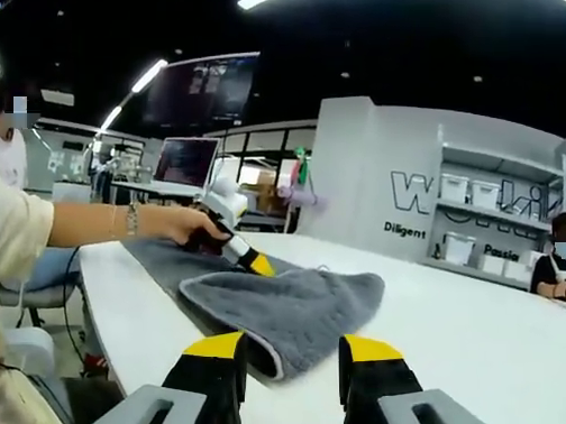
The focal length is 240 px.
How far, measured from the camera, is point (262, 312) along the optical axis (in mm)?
246

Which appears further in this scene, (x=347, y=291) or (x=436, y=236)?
(x=436, y=236)

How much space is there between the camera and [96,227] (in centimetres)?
28.4

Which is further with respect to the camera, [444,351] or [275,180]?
[275,180]

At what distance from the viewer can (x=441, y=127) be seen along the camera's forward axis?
183.5 centimetres

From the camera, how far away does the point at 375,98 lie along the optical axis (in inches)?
108.75

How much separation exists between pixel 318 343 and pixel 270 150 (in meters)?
4.705

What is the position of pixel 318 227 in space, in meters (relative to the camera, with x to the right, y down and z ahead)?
(0.457, 0.195, 3.043)

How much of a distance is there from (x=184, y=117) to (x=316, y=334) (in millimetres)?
1011

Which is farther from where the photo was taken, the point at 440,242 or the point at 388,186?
the point at 388,186

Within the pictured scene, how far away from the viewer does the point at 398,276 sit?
0.641 metres

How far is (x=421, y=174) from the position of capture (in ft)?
8.155

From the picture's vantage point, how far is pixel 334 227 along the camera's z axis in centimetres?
295.7

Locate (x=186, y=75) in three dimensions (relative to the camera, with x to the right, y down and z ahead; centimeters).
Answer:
(-45.2, -65.2, 92.4)

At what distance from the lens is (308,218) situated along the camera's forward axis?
10.207 feet

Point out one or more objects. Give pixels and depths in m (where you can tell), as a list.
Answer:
- long white tabletop [499,375]
- dark grey towel [285,307]: 0.270 m

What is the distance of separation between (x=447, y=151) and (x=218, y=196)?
2.373 meters

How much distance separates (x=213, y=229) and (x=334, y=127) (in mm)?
3041
